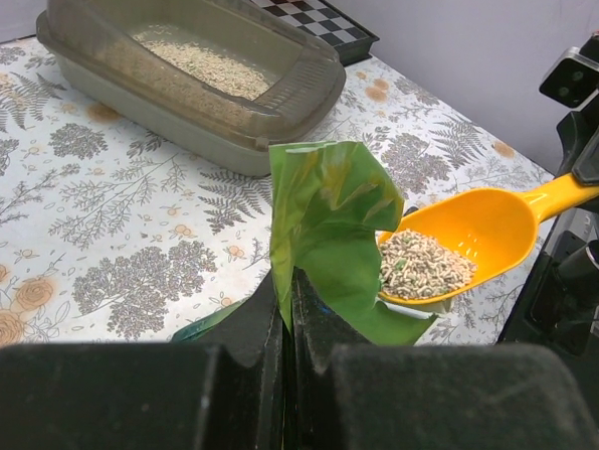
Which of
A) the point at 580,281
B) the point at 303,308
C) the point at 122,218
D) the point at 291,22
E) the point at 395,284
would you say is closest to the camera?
the point at 303,308

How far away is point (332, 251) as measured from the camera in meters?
0.173

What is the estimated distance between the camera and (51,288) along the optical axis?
1.119ft

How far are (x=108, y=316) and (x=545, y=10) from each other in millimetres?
735

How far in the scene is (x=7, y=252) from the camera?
350 mm

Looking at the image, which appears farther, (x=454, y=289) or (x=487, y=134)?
(x=487, y=134)

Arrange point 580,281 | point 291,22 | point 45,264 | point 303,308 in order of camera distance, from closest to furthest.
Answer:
point 303,308 → point 45,264 → point 580,281 → point 291,22

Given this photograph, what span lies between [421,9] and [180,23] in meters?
0.429

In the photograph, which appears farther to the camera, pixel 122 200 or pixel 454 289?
pixel 122 200

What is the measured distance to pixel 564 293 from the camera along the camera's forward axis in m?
0.493

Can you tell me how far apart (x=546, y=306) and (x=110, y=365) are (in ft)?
1.801

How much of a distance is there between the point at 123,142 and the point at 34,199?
120mm

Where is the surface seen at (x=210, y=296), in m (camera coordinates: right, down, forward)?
(-0.085, 0.068, 0.376)

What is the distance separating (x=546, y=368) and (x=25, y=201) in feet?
1.509

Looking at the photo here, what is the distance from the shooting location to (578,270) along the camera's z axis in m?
0.474

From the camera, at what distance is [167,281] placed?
14.71 inches

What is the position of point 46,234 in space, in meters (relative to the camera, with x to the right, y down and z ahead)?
(-0.242, 0.009, 0.370)

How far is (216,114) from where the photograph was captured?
41.4 cm

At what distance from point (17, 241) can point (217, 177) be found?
211 mm

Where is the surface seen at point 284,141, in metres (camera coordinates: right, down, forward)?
(-0.016, -0.092, 0.435)

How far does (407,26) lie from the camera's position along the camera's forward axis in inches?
29.41

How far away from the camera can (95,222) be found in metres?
0.391
